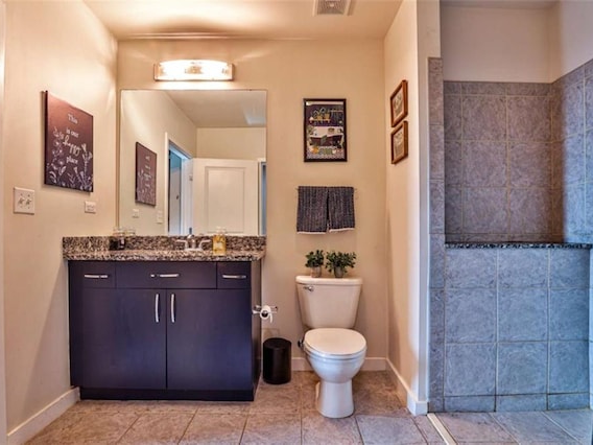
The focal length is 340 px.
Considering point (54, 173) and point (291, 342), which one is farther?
point (291, 342)

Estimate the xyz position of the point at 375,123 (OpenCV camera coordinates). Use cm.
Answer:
(57, -72, 246)

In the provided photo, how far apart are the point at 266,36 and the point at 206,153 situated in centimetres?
94

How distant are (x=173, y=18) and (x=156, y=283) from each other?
1707 millimetres

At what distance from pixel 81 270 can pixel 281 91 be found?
1747 millimetres

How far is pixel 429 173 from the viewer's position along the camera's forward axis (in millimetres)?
1839

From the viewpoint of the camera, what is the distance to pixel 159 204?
8.16 feet

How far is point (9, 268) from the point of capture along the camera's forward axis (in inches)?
60.1

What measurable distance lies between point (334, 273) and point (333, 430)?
96 cm

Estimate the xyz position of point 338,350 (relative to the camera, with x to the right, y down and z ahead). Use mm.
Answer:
(219, 664, 1759)

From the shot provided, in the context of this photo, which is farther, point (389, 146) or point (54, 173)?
point (389, 146)

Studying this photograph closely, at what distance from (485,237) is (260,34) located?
80.6 inches

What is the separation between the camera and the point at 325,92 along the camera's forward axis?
247 centimetres

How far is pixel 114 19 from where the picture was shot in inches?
87.1

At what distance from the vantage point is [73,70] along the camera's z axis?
6.49 ft

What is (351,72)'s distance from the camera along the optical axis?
2475 millimetres

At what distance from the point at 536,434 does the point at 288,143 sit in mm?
2174

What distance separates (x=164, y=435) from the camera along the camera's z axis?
1.66 meters

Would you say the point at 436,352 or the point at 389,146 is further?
the point at 389,146

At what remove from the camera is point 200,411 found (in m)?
1.87

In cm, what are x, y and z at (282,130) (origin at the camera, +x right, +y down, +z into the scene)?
(-10, -67, 246)
